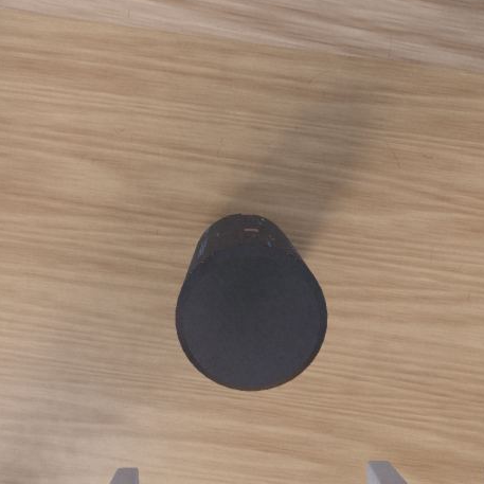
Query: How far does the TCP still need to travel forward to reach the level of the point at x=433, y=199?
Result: 17.9 cm
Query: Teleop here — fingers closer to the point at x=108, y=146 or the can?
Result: the can
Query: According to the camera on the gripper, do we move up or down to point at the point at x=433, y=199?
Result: up
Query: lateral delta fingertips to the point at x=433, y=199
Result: right by 13.1 cm
